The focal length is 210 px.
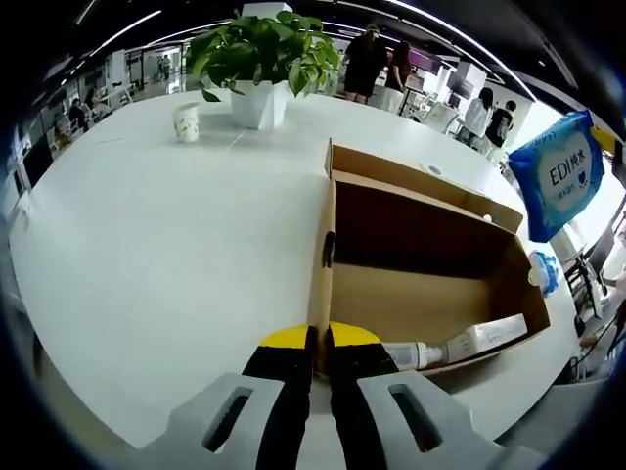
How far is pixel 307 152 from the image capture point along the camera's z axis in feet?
1.315

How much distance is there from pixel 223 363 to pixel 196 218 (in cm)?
18.6

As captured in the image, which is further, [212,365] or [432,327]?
[432,327]

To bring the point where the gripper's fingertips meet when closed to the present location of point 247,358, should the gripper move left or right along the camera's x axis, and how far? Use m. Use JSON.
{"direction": "left", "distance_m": 0.062}

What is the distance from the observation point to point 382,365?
0.066 metres

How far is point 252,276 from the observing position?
0.206 m

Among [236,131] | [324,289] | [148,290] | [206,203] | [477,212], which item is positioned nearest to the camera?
[324,289]

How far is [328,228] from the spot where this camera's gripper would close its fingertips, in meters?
0.058

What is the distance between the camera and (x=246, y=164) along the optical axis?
34.1 centimetres

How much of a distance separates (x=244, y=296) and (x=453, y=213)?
242 mm

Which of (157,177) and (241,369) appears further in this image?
(157,177)

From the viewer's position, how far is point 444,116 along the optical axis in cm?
189.2

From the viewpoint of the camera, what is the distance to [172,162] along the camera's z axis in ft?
1.044

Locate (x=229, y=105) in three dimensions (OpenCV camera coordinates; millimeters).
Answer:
(-326, -454, 585)

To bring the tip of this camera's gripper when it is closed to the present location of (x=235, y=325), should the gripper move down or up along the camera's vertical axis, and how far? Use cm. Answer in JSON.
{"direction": "down", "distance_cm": 3.8}

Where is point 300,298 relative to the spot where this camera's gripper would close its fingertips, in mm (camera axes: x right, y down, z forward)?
(-17, 16, 76)

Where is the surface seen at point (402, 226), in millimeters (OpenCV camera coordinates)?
(90, -6, 212)

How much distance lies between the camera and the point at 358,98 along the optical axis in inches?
93.24

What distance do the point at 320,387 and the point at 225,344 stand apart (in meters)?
0.094

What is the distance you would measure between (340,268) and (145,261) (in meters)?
0.239

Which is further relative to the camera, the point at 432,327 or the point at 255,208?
the point at 255,208

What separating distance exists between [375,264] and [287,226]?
0.119m

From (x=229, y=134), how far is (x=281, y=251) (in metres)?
0.355

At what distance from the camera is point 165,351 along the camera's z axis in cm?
13.0

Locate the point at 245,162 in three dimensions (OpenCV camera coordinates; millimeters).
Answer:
(-137, -128, 345)

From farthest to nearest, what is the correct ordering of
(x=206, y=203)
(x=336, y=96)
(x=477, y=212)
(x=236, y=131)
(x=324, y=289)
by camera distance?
1. (x=336, y=96)
2. (x=236, y=131)
3. (x=477, y=212)
4. (x=206, y=203)
5. (x=324, y=289)

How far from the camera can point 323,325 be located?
102 mm
